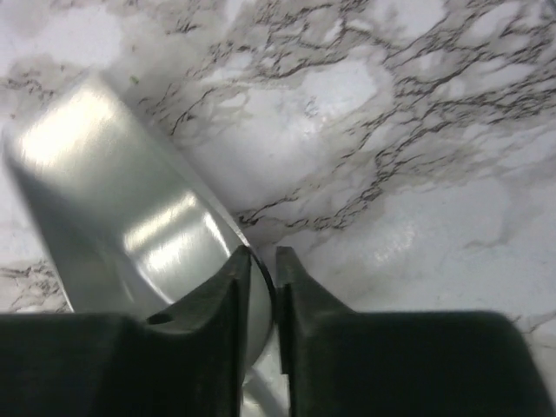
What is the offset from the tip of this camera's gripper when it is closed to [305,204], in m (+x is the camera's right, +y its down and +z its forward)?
(0.019, -0.021, 0.015)

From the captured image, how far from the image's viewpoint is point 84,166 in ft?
0.543

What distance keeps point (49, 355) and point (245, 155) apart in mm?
138

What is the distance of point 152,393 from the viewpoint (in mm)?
40

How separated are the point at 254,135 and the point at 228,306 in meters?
0.098

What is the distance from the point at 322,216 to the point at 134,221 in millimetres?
92

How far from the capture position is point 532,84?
0.475ft

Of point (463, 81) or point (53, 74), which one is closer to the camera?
point (463, 81)

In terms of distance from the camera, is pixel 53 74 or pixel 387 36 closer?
pixel 387 36

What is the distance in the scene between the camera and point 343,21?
0.149 metres

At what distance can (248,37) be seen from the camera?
0.155 meters

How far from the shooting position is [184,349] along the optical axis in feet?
0.154

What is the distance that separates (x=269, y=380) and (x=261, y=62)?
6.23 inches

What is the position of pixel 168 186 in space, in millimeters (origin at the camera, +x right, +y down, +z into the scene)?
(-54, -11, 164)

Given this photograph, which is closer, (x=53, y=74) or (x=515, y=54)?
(x=515, y=54)

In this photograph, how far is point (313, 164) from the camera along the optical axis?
0.527 ft

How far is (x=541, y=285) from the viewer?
0.157 metres

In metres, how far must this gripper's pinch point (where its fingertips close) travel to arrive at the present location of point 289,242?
0.022

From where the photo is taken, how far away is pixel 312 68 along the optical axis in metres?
0.154

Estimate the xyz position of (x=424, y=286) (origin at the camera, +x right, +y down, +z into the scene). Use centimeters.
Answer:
(6.9, 3.6, 16.3)

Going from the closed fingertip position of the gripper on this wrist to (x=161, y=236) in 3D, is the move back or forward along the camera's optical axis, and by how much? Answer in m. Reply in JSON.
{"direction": "forward", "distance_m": 0.020}

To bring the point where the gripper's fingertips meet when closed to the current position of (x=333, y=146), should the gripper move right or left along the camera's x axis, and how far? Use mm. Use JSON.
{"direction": "right", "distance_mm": 32}

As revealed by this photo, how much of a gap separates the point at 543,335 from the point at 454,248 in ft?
0.196

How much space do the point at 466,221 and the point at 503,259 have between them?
2.5 cm

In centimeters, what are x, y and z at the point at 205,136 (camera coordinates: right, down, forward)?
(-3.6, -3.5, 16.5)
